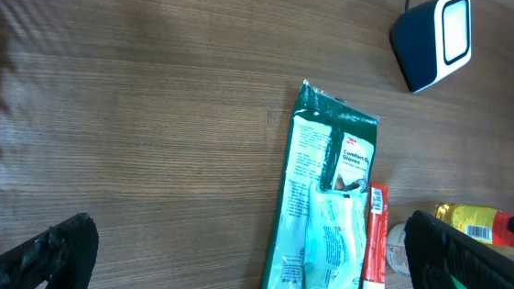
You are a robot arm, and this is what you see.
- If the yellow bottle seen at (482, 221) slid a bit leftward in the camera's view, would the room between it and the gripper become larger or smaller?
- Smaller
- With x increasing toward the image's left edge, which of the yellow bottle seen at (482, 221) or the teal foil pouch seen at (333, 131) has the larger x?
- The teal foil pouch
